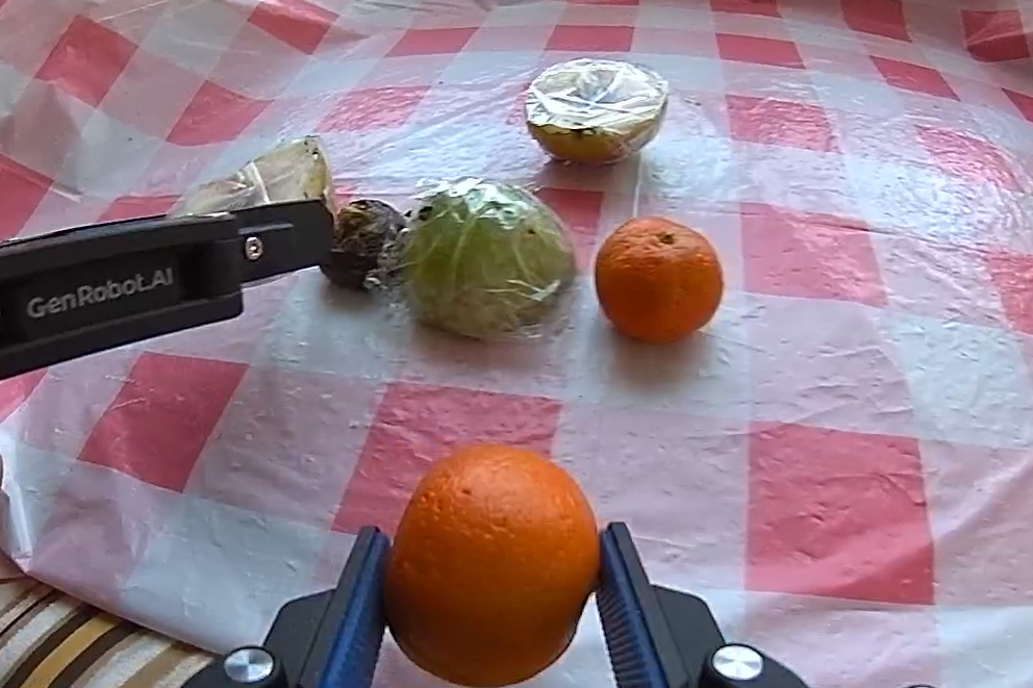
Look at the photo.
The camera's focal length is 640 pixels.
object width the orange @ (489, 577) (m): 0.03
depth at the orange @ (489, 577) (m): 0.10
